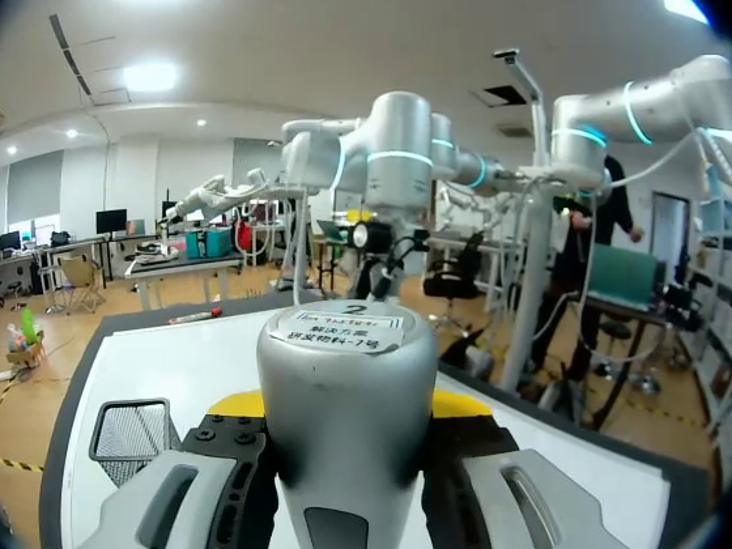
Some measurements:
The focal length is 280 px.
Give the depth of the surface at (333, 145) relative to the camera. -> approx. 0.42 m
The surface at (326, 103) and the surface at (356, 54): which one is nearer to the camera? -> the surface at (356, 54)
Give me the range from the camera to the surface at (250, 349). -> approx. 0.49 m
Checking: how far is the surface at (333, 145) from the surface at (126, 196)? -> approx. 5.03 m
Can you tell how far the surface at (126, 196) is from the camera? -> approx. 3.25 m
